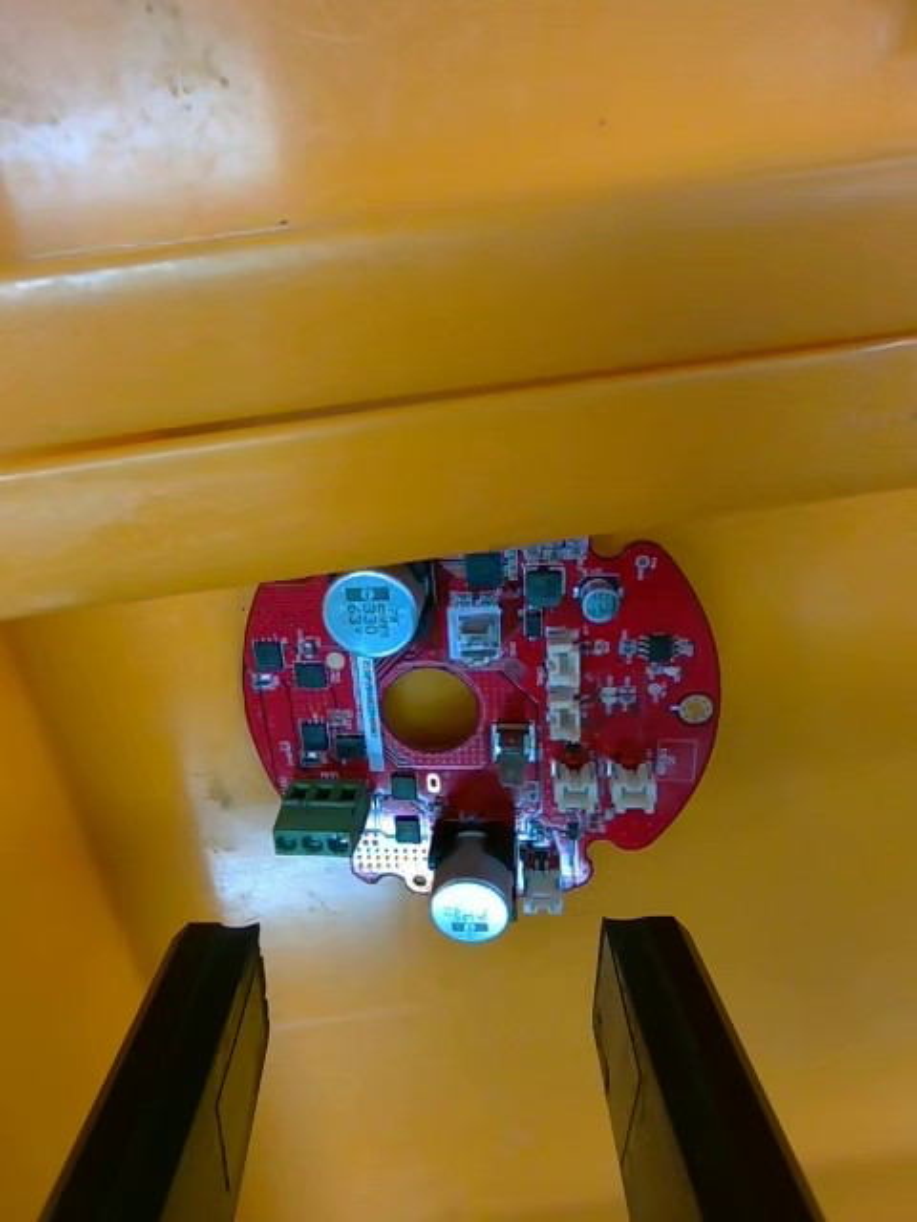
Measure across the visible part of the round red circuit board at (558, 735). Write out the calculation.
True span ≈ 9.0 cm
Edge pixels: (270, 777), (718, 712)
Apparent span = √((718 − 270)² + (777 − 712)²) = 453 px
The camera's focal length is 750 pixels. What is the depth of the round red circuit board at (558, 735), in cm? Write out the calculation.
Distance from the camera = focal length × true span ÷ apparent span = 750 × 9.0 ÷ 453 = 14.9 cm
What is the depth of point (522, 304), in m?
0.07
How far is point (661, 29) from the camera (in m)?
0.11
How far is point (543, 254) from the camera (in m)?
0.07
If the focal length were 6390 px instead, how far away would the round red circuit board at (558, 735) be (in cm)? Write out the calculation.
Distance from the camera = focal length × true span ÷ apparent span = 6390 × 9.0 ÷ 453 = 127.0 cm
